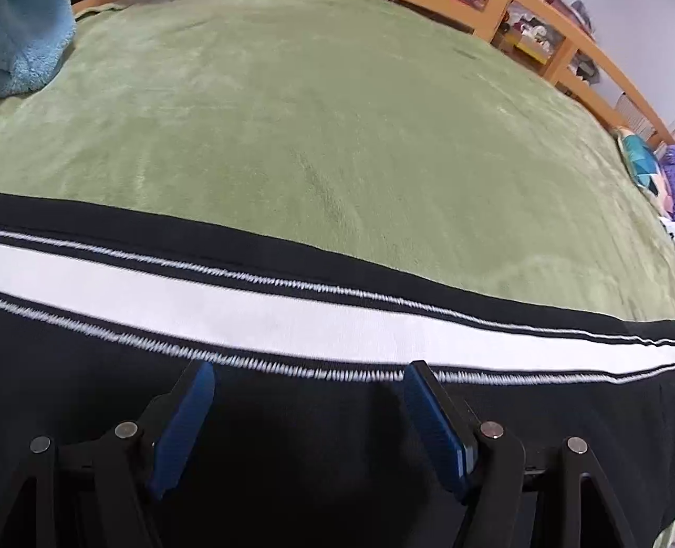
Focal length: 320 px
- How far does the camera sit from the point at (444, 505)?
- That's 11.0 cm.
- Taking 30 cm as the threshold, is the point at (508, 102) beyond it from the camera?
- yes
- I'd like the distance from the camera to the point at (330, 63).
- Looks like 33.9 cm.
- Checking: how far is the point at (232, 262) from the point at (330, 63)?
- Best guess: 32.6 cm.
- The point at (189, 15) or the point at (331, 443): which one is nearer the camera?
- Going with the point at (331, 443).
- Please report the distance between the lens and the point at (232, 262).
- The camera is 14.1 cm from the point at (232, 262).
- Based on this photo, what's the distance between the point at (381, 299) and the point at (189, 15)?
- I get 55.6 cm.
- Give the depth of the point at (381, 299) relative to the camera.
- 15.3 cm, roughly.
